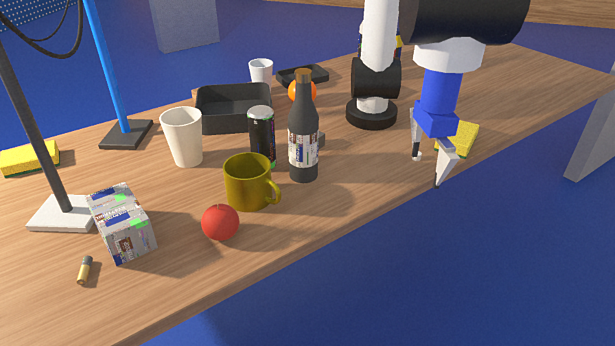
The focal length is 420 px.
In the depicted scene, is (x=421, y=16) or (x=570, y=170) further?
(x=570, y=170)

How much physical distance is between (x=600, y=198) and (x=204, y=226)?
1766 mm

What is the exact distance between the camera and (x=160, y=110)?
1.121 metres

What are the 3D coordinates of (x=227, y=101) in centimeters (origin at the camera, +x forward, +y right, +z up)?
(115.4, -21.8, 19.4)

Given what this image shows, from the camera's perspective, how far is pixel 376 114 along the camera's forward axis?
103.2 centimetres

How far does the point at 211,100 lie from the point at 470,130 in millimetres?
666

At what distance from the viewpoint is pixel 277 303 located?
1.357 metres

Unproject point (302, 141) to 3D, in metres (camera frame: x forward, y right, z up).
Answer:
(0.810, -0.010, 0.060)

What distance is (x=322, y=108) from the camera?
1134 millimetres

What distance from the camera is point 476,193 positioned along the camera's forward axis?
180.8 centimetres

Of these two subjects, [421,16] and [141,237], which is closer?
[421,16]

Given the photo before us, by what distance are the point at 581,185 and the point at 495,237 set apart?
1.919 feet

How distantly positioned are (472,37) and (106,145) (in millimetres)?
817

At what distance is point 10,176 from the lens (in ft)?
2.890

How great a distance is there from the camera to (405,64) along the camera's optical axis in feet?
4.512

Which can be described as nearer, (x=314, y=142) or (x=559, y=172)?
(x=314, y=142)

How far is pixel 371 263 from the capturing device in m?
1.492
